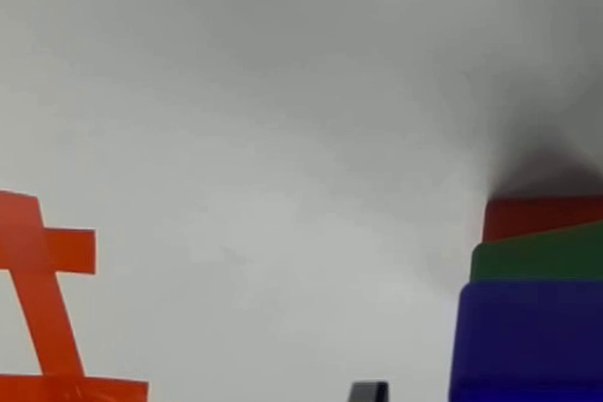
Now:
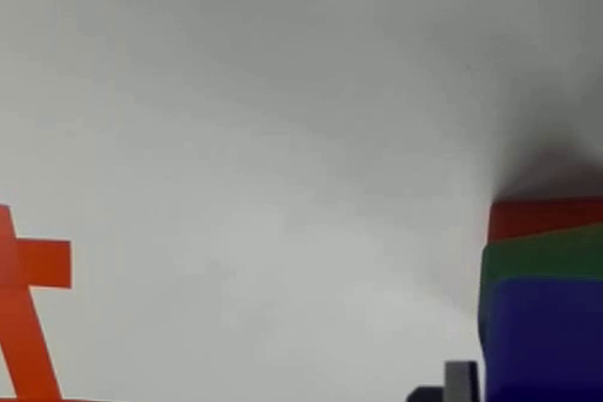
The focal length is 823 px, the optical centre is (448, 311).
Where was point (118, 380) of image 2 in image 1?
[138, 358]
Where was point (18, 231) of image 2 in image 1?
[46, 221]
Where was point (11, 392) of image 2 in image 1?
[37, 370]
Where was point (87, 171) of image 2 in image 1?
[111, 166]
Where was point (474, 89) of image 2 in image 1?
[472, 96]
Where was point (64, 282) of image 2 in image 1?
[88, 268]
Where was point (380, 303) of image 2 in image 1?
[383, 291]
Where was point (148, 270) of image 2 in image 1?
[167, 258]
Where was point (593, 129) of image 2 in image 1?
[582, 134]
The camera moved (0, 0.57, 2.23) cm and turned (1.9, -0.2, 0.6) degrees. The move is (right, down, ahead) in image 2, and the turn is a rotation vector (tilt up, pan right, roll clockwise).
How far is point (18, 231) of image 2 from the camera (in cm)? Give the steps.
Same point in image 1: (46, 221)
Lens distortion: small
Corrected for the turn = (46, 221) rotated by (-1.9, 0.2, -0.6) degrees = (50, 253)
Shift in x = 50 - 18 = 32 px
Pixels from centre = 50 - 448 = -398 px
Depth = (focal length · move right - pixels from centre · move ahead) / shift = (823 · 0 - (-398) · 2.23) / 32 = (0 - (-887.54)) / 32 = 887.54 / 32 = 27.7 cm
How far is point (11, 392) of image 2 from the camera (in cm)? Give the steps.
Same point in image 1: (37, 370)
Lens distortion: small
Corrected for the turn = (37, 370) rotated by (-1.9, 0.2, -0.6) degrees = (40, 402)
Shift in x = 40 - 11 = 29 px
Pixels from centre = 40 - 448 = -408 px
Depth = (focal length · move right - pixels from centre · move ahead) / shift = (823 · 0 - (-408) · 2.23) / 29 = (0 - (-909.84)) / 29 = 909.84 / 29 = 31.4 cm
